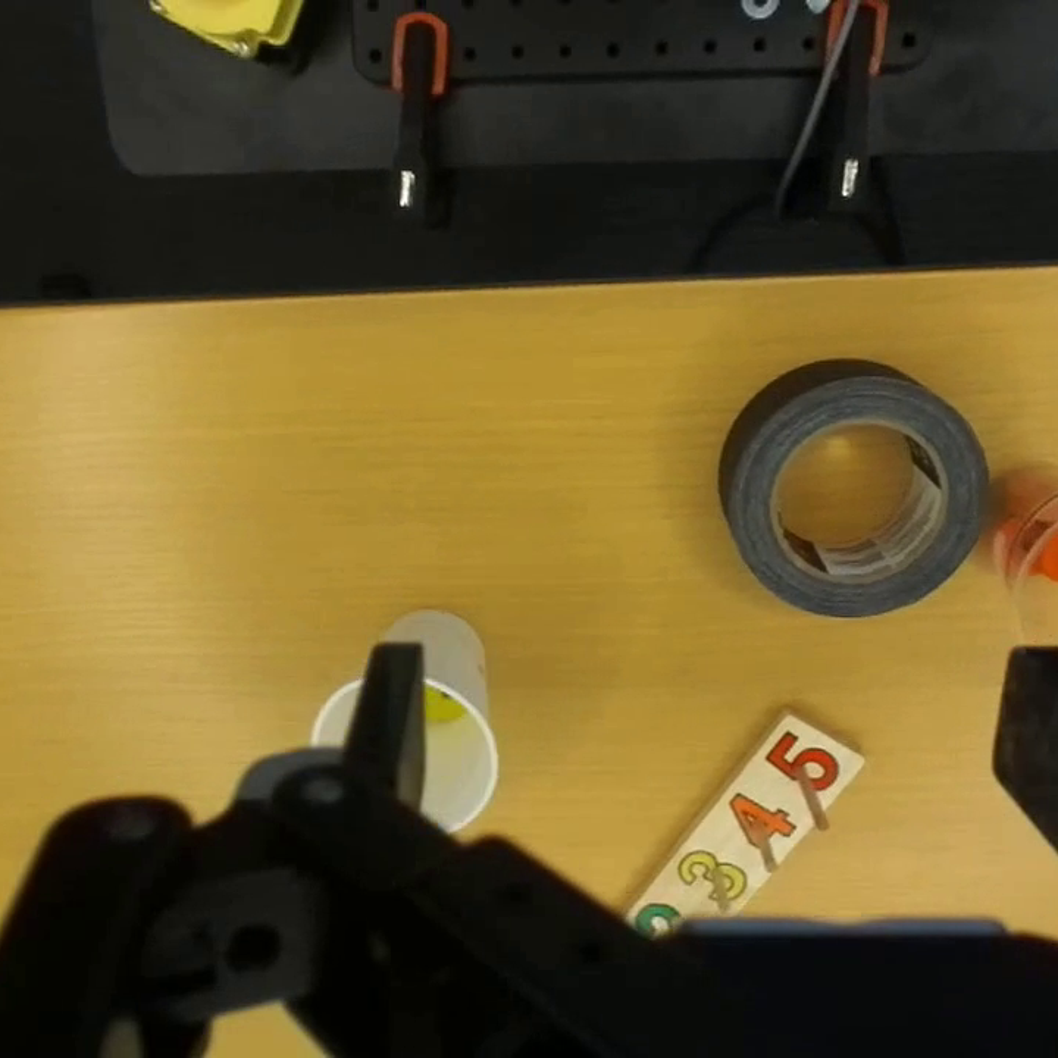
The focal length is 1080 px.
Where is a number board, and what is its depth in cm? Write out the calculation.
Position in the image: (766, 813)
Edge pixels: (708, 810), (778, 866)
Apparent size = √((778 − 708)² + (866 − 810)²) = 90 px
Physical size ≈ 5.3 cm
Distance = focal length × physical size / apparent size = 1080 × 5.3 / 90 = 63.6 cm
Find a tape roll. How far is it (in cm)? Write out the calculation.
Position in the image: (864, 578)
Edge pixels: (756, 395), (942, 581)
Apparent size = √((942 − 756)² + (581 − 395)²) = 263 px
Physical size ≈ 12.7 cm
Distance = focal length × physical size / apparent size = 1080 × 12.7 / 263 = 52.2 cm
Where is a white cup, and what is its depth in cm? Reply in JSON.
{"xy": [453, 644], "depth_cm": 55.8}
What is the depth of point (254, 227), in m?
1.540
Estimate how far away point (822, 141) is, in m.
0.581
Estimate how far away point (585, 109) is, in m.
0.590
